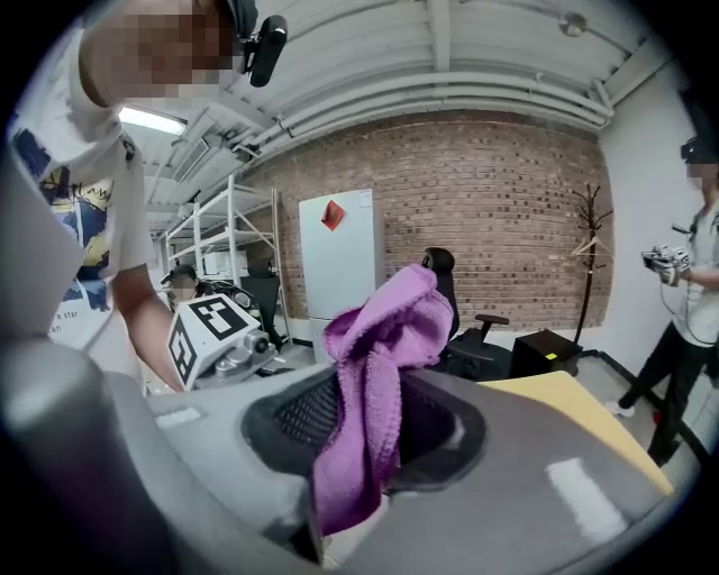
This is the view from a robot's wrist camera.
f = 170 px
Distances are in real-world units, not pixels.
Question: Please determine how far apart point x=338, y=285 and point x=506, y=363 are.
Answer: 1.17 m

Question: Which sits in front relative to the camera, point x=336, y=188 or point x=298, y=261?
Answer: point x=336, y=188

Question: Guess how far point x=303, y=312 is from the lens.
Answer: 1.93 m

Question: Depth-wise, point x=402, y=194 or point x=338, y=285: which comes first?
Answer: point x=338, y=285

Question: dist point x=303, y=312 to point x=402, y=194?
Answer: 1.63 m

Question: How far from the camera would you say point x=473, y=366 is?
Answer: 0.77 m

